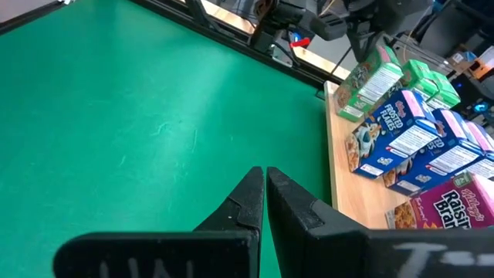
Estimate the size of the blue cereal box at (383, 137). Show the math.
True size ≈ 12.7 cm
Edge pixels: (349, 162), (427, 107)
Size in the image = √((427 - 349)² + (162 - 107)²) = 95 px
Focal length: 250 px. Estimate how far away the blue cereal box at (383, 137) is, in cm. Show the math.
Distance = focal length × true size / size in the image = 250 × 12.7 / 95 = 33.4 cm
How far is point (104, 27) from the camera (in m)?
0.456
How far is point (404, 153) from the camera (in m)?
0.333
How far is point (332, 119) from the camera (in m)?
0.457
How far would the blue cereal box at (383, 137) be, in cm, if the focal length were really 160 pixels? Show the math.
Distance = focal length × true size / size in the image = 160 × 12.7 / 95 = 21.4 cm
